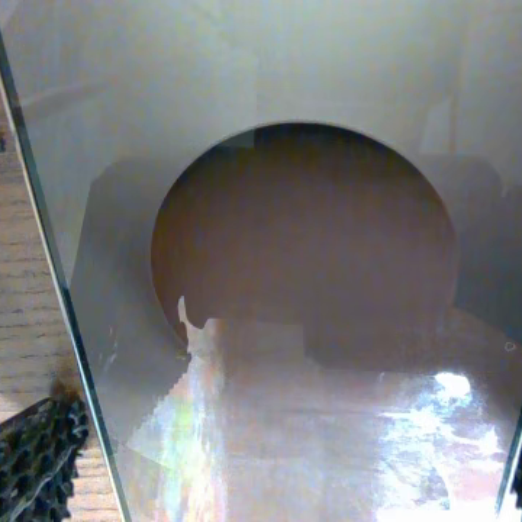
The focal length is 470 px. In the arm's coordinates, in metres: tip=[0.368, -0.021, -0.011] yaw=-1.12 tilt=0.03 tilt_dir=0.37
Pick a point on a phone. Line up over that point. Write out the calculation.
Phone: pixel (311, 161)
Where the gripper would land: (302, 428)
Gap right in the image ~ 0.000 m
Gap up in the image ~ 0.055 m
Image right, in the arm's axes = (cos(yaw), sin(yaw)) = (cos(-1.12), sin(-1.12)) = (0.436, -0.900)
Image up, in the arm's axes = (-sin(yaw), cos(yaw)) = (0.900, 0.436)
Move = gap right * image right + gap up * image up = 0.000 * (0.436, -0.900) + 0.055 * (0.900, 0.436) = (0.050, 0.024) m
Goal = tip + move = (0.368, -0.021) + (0.050, 0.024) = (0.418, 0.003) m
Distance to move = sqrt(0.050**2 + 0.024**2) = 0.055 m
Lined up before the move (within 0.02 m)? 0.055 >= 0.02, so no
